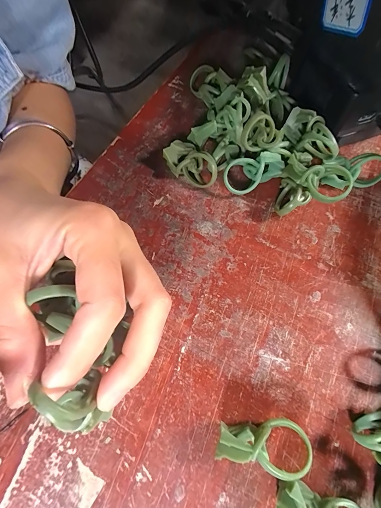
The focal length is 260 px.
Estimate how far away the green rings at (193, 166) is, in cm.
19.0
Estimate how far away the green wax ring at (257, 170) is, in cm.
18.9
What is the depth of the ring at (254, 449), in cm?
12.4
